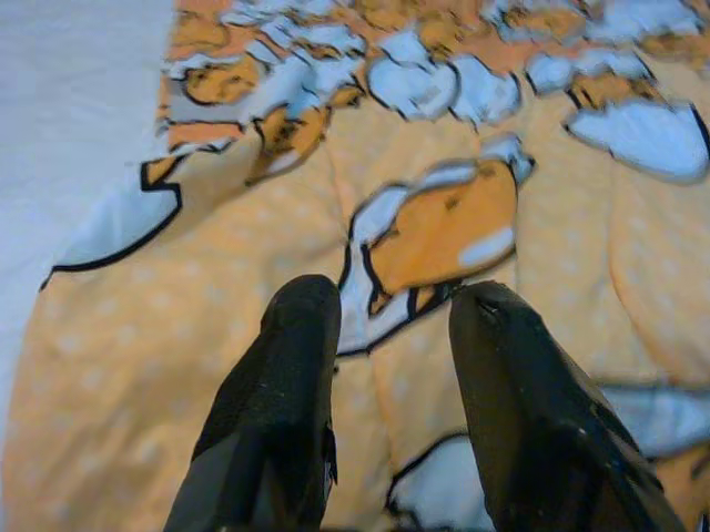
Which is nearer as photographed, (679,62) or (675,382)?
(675,382)

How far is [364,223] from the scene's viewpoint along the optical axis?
35.2 centimetres

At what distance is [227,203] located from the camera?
14.26 inches

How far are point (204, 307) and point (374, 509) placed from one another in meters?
0.16

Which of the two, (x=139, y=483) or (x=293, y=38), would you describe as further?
(x=293, y=38)

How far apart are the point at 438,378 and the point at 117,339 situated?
189mm

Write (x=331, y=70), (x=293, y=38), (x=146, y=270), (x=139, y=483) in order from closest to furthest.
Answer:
1. (x=139, y=483)
2. (x=146, y=270)
3. (x=331, y=70)
4. (x=293, y=38)

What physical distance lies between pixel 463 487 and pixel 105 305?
243 millimetres

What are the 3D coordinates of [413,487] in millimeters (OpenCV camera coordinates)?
(34, 128, 266)

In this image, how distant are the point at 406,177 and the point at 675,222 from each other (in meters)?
0.21

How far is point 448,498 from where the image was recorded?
0.27 metres

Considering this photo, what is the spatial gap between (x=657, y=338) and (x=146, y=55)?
2.377ft

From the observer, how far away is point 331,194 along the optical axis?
373mm

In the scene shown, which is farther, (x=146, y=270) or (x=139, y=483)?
(x=146, y=270)

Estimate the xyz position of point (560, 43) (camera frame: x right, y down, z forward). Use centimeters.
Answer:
(26.5, -29.3, 57.3)

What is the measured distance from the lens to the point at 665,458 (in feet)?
0.94

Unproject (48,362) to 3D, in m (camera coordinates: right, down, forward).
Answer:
(-0.176, 0.053, 0.258)

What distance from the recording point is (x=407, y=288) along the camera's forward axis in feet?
0.96

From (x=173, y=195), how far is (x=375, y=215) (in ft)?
0.50

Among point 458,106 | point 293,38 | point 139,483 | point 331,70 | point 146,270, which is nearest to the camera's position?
point 139,483

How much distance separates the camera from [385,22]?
2.211 feet

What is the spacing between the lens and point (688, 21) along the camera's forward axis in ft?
1.98

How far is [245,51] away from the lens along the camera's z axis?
0.62 m
